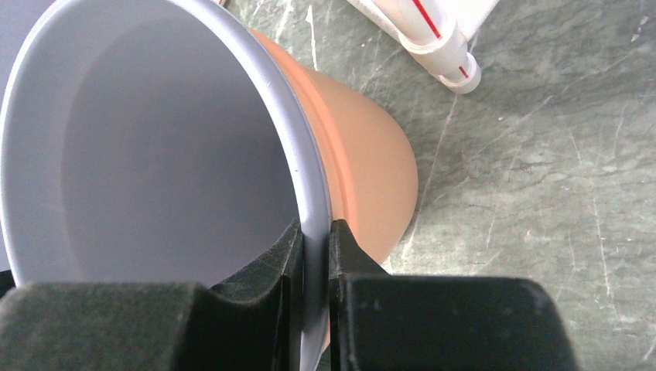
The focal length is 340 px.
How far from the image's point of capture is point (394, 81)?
15.19 inches

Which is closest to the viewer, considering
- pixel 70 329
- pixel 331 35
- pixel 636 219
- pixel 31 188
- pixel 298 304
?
pixel 70 329

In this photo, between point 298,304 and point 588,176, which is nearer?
point 298,304

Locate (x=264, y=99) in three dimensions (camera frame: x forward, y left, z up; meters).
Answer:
(0.124, 0.026, 0.031)

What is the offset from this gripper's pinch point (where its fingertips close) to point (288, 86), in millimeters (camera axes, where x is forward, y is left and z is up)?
(-24, 11, 55)

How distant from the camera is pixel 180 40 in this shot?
206 millimetres

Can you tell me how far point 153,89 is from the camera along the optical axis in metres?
0.240

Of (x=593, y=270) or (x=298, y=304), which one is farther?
(x=593, y=270)

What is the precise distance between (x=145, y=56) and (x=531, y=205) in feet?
1.146

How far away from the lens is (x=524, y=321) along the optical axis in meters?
0.031

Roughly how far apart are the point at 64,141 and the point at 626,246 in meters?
0.457

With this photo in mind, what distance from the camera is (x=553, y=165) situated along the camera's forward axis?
315 mm

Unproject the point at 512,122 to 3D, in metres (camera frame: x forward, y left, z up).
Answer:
(0.329, -0.176, 0.061)

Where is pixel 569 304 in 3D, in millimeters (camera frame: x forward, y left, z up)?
(315, -223, -114)

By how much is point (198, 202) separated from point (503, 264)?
0.303m

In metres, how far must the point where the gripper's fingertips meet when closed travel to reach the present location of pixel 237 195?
0.182

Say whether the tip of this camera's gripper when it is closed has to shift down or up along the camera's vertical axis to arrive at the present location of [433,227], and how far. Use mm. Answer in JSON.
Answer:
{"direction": "down", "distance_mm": 30}

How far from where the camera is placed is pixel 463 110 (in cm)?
35.1

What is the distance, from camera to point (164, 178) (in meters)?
0.276

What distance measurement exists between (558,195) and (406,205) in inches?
5.59

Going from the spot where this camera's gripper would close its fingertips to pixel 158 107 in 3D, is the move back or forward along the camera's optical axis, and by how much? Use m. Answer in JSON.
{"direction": "forward", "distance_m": 0.102}

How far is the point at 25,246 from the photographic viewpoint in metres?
0.226

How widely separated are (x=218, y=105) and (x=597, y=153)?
1.087 ft

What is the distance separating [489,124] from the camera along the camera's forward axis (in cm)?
34.0

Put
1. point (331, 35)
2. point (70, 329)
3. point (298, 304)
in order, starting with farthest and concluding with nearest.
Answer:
point (331, 35) > point (298, 304) > point (70, 329)

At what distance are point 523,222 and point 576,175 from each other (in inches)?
2.51

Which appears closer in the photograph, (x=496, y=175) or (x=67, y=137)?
(x=67, y=137)
